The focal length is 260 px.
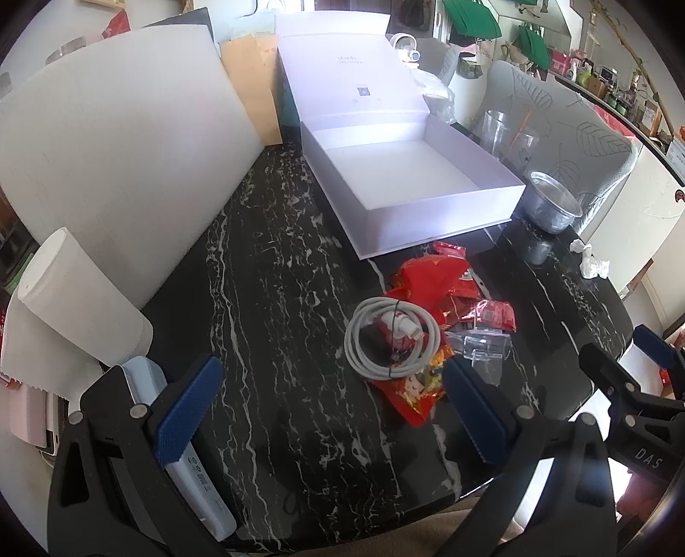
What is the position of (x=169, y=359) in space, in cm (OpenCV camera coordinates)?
(-14.2, 7.3, 18.7)

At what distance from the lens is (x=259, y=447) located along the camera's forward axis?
151 millimetres

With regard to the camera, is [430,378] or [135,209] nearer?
[430,378]

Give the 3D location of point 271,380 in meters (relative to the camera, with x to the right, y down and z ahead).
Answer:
(-0.046, 0.078, 0.182)

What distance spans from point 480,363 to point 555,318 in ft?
0.406

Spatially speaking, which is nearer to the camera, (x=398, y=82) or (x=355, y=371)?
(x=355, y=371)

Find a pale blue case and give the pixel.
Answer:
(202, 494)

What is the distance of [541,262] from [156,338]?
426 millimetres

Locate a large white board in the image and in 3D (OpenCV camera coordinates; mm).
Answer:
(120, 163), at (-180, -95, 152)

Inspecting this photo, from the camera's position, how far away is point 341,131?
1.172 ft

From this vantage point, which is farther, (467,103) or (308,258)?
(467,103)

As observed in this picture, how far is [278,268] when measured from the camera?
24.4 cm

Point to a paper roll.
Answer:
(81, 300)

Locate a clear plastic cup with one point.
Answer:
(486, 345)

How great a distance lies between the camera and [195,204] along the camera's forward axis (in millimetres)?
257

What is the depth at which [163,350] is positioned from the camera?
0.191 m

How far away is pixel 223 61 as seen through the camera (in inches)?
10.40

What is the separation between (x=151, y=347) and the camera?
0.630 ft

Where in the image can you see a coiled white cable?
(392, 339)

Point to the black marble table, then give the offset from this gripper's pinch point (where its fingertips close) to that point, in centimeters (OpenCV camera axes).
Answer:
(266, 309), offset (-5.7, -0.6, 8.8)

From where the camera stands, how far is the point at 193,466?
0.404 ft

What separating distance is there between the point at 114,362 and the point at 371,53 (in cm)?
57.6

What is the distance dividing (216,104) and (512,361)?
442 mm
